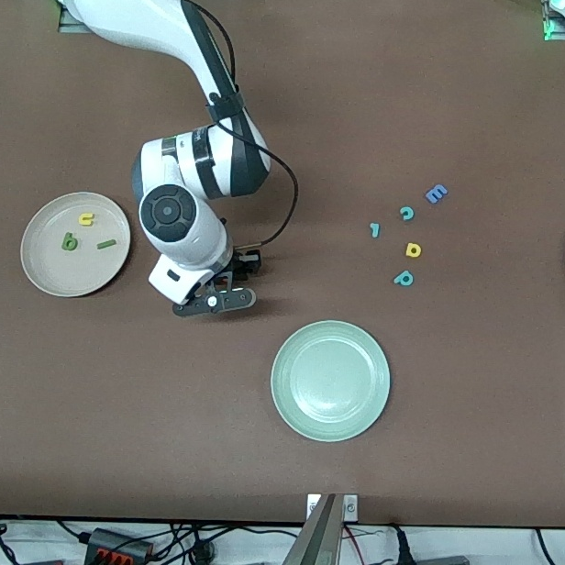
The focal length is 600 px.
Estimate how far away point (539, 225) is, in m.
1.125
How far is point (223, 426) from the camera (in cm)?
100.7
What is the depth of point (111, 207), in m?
1.120
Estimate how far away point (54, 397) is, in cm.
102.3
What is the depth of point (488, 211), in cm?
113.3
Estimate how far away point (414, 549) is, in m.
0.949
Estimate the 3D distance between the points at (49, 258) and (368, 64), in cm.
72.0
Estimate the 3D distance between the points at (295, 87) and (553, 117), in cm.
52.2
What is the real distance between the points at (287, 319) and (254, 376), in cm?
11.4
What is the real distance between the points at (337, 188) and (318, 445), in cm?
46.7
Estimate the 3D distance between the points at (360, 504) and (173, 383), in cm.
37.2
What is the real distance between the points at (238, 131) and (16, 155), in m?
0.635
